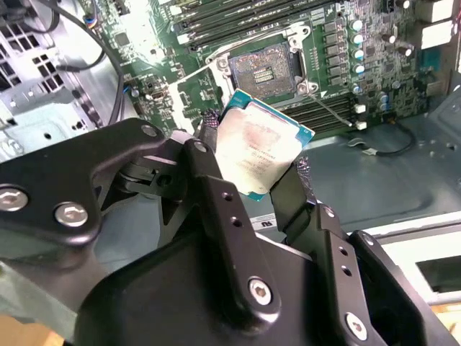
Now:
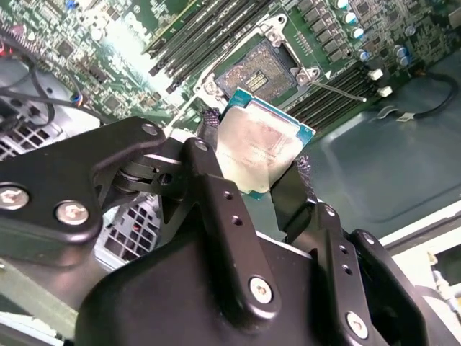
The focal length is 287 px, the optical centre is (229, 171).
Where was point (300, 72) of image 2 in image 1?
[302, 82]
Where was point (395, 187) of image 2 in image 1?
[348, 202]
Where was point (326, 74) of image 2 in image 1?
[321, 93]
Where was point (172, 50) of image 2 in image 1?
[202, 15]
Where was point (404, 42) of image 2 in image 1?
[388, 92]
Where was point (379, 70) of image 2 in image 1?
[363, 106]
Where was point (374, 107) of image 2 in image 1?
[347, 135]
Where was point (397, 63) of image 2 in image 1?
[377, 106]
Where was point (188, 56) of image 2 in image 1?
[213, 27]
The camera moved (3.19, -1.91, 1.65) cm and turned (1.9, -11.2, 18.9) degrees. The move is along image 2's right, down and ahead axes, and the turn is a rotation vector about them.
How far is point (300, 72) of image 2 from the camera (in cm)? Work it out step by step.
Same point in image 1: (302, 82)
Lens distortion: small
Without the rotation = (302, 82) rotated by (-1.9, 11.2, -18.9) degrees = (329, 58)
Parallax in x = 329 - 300 = 29 px
Pixels from centre = 329 - 229 = 100 px
Depth = (focal length · move right - pixels from centre · move ahead) / parallax = (287 · 3.19 - 100 · 1.65) / 29 = (915.53 - 165) / 29 = 750.53 / 29 = 25.9 cm
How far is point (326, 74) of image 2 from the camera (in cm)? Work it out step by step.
Same point in image 1: (321, 93)
Lens distortion: small
Without the rotation = (321, 93) rotated by (-1.9, 11.2, -18.9) degrees = (353, 61)
Parallax in x = 353 - 326 = 27 px
Pixels from centre = 353 - 229 = 124 px
Depth = (focal length · move right - pixels from centre · move ahead) / parallax = (287 · 3.19 - 124 · 1.65) / 27 = (915.53 - 204.6) / 27 = 710.93 / 27 = 26.3 cm
